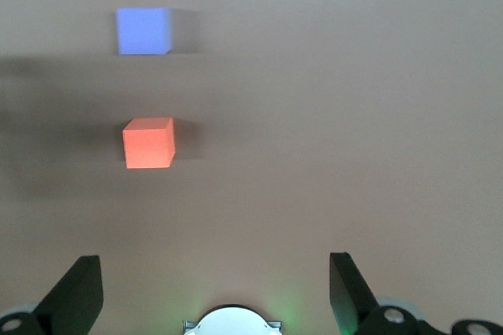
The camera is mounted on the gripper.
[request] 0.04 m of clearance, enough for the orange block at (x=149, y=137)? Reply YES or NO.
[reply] NO
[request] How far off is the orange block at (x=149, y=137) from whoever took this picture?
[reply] 0.562 m
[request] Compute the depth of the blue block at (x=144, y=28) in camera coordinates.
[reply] 0.517 m
